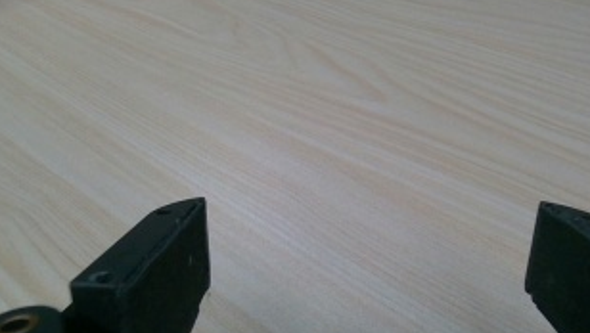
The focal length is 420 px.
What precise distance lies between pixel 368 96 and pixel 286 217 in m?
0.090

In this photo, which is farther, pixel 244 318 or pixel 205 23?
pixel 205 23

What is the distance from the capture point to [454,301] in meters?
0.142

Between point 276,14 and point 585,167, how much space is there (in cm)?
20.8

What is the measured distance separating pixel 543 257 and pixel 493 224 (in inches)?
3.04

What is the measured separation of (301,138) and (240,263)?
0.072m

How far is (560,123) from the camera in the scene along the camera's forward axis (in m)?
0.204

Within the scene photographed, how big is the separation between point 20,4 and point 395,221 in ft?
0.998

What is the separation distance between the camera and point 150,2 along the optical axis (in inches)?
12.03

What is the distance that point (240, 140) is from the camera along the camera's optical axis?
8.07 inches

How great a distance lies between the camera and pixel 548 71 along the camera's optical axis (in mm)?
234

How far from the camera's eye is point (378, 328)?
138mm

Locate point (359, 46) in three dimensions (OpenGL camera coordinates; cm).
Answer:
(4.0, 7.3, -25.7)

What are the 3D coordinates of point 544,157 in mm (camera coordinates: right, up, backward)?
(118, 4, -188)

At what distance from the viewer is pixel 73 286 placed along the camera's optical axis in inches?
2.50

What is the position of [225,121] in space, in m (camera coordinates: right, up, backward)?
(-0.035, 0.022, -0.215)

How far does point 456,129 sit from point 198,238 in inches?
6.15

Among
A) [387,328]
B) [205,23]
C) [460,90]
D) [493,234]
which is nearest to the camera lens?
[387,328]

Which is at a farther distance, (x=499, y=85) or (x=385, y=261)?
(x=499, y=85)

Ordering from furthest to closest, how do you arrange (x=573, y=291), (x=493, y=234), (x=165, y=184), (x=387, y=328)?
1. (x=165, y=184)
2. (x=493, y=234)
3. (x=387, y=328)
4. (x=573, y=291)

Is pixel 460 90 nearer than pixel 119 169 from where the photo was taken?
No

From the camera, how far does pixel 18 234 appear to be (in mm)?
174

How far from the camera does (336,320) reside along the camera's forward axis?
14.0cm
